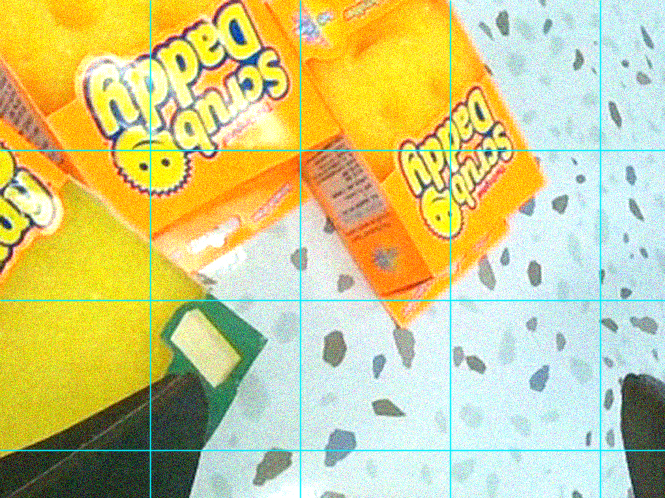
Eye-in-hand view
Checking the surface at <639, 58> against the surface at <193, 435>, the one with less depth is the surface at <193, 435>.
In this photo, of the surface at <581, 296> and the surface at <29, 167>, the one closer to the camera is the surface at <29, 167>.
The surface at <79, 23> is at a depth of 25.4 cm.
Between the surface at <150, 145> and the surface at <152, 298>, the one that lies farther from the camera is the surface at <150, 145>.
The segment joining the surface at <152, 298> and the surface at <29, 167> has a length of 4.7 cm.
